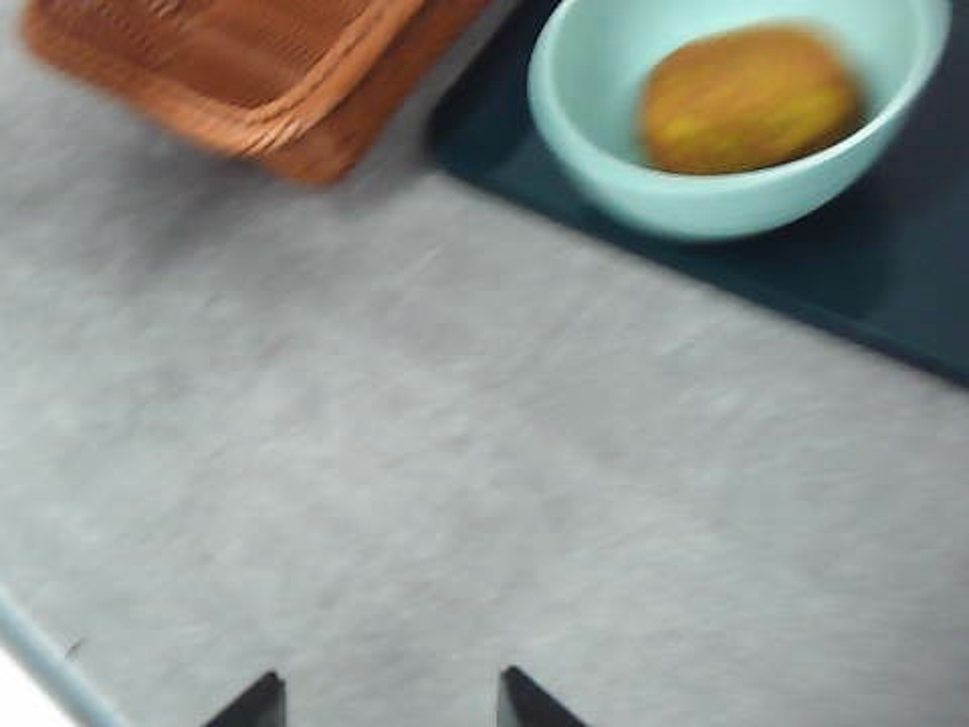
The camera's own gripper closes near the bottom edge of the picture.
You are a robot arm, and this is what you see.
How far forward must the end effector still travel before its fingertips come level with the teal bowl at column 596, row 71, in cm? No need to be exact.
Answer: approximately 26 cm
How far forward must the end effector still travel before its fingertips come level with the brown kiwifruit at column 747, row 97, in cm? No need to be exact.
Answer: approximately 21 cm
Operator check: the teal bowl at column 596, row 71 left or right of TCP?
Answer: right
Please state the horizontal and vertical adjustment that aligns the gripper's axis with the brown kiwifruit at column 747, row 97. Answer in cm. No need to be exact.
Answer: right: 11 cm and up: 8 cm
